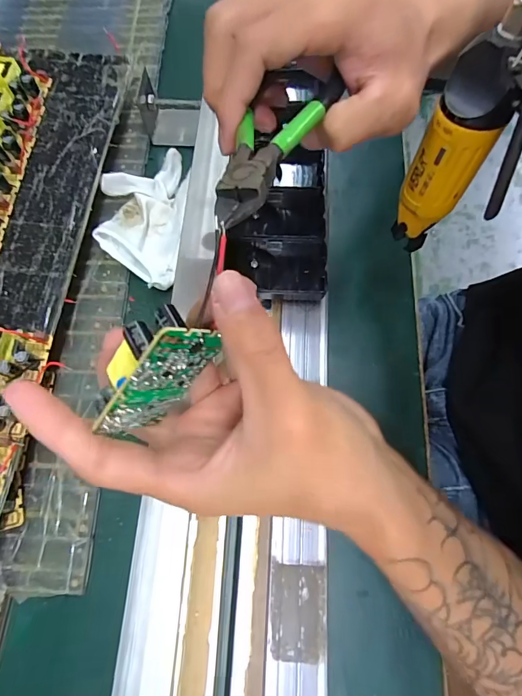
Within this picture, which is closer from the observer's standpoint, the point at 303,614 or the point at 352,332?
the point at 303,614

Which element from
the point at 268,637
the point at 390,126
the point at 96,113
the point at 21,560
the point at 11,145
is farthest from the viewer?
the point at 96,113

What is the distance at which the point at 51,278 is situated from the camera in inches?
11.63

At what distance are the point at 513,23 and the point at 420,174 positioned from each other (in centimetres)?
7.5

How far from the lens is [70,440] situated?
15.2cm

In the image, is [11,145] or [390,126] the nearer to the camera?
[390,126]

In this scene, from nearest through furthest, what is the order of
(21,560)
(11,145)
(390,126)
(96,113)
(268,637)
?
1. (390,126)
2. (268,637)
3. (21,560)
4. (11,145)
5. (96,113)

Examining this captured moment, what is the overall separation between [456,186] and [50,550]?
34.9 cm

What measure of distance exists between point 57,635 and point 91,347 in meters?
0.198

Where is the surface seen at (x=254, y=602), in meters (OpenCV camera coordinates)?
(-0.005, 0.143, 0.231)

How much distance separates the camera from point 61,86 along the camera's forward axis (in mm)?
351

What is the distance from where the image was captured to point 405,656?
0.290 m

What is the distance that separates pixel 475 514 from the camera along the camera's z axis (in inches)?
15.39

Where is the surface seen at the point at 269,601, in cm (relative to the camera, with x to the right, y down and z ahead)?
(0.4, 13.9, 22.7)

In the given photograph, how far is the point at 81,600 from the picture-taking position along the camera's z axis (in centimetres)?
26.8

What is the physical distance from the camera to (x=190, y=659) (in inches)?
8.87

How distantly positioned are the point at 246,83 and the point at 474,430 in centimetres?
38.2

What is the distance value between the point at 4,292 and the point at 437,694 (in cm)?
41.1

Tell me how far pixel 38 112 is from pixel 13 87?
0.028m

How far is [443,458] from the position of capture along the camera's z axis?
0.417 metres

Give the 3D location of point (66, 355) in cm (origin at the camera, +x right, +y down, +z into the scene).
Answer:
(-16.1, 0.5, 31.2)

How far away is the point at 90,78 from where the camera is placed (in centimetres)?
35.9

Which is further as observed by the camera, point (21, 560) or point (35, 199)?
point (35, 199)
